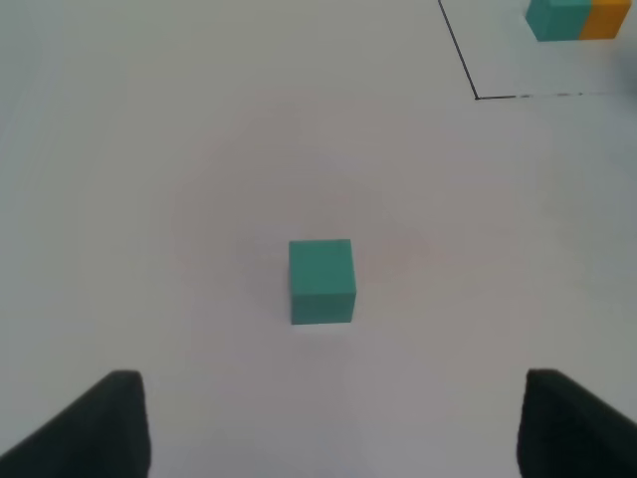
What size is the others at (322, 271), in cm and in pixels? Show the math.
True size ≈ 4.8 cm
Edge pixels: (321, 240), (324, 322)
Size in the image = √((324 - 321)² + (322 - 240)²) = 82 px
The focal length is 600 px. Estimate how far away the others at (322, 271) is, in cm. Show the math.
Depth = focal length · true size / size in the image = 600 · 4.8 / 82 = 35.1 cm
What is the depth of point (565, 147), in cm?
44.6
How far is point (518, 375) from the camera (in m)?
0.341
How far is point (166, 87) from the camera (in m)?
0.479
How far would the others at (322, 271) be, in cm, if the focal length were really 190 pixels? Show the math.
Depth = focal length · true size / size in the image = 190 · 4.8 / 82 = 11.1 cm
